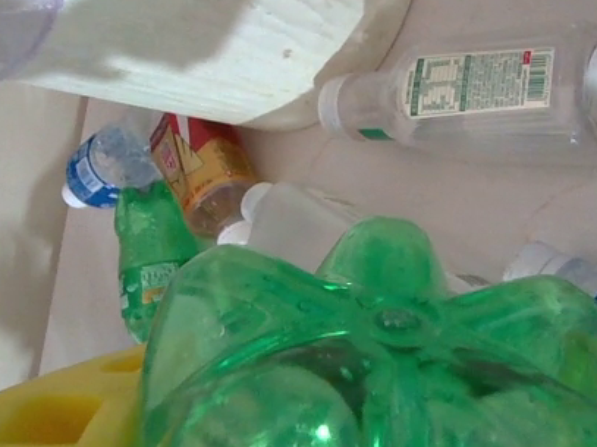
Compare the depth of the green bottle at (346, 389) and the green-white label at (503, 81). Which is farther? The more distant is the green-white label.
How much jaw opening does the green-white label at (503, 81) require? Something like 2.8 cm.
